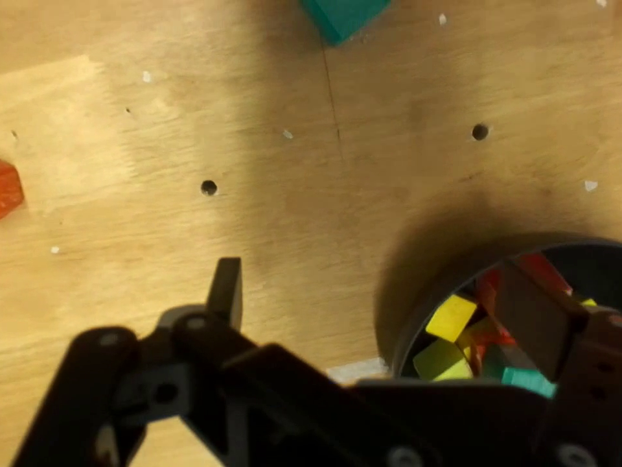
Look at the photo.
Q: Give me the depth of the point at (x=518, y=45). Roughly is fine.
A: 0.26 metres from the camera.
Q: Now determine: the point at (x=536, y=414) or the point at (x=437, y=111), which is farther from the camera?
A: The farther one is the point at (x=437, y=111).
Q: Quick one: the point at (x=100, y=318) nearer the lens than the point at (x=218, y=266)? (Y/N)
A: N.
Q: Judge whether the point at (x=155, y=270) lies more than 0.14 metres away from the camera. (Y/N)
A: Y.
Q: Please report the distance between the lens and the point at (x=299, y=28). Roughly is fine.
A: I'd say 0.25 metres.
